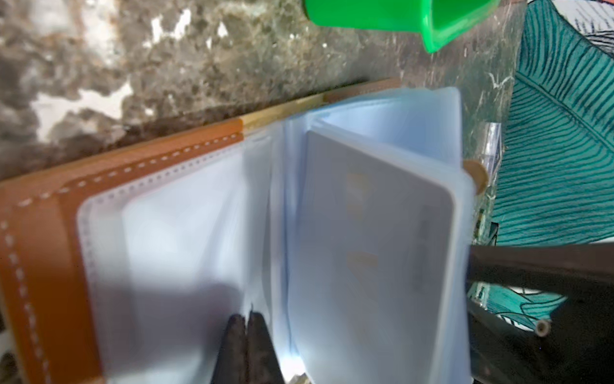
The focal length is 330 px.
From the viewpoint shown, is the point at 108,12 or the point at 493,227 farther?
the point at 493,227

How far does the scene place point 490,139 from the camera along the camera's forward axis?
0.450 m

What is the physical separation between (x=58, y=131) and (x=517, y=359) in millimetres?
161

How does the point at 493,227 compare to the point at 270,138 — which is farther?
the point at 493,227

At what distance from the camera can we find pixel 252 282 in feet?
0.331

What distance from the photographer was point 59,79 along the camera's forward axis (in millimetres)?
51

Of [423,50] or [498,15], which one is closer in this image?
[423,50]

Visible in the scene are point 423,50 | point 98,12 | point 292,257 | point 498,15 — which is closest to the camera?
point 98,12

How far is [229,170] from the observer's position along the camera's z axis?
82 mm

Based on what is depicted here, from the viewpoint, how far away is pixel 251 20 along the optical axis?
0.087 m

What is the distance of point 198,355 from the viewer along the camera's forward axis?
0.087 m

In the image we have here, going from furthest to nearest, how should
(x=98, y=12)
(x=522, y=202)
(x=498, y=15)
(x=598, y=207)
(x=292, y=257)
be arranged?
1. (x=522, y=202)
2. (x=598, y=207)
3. (x=498, y=15)
4. (x=292, y=257)
5. (x=98, y=12)

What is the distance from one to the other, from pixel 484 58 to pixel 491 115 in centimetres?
10.4

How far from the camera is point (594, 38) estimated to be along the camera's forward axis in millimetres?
553

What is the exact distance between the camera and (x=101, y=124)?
6.0 cm

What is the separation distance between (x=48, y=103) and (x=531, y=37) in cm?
71.3

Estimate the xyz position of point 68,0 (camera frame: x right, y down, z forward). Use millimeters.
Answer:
(-43, -32, 49)

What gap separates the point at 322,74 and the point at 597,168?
24.59 inches

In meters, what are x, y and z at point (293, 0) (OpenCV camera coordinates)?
(-0.005, -0.057, 0.099)

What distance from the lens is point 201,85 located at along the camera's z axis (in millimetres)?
78

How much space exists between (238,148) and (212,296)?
37 mm

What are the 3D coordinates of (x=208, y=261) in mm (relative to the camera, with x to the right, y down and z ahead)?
(-25, 16, 83)

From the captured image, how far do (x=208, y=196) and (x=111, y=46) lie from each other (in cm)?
3.8
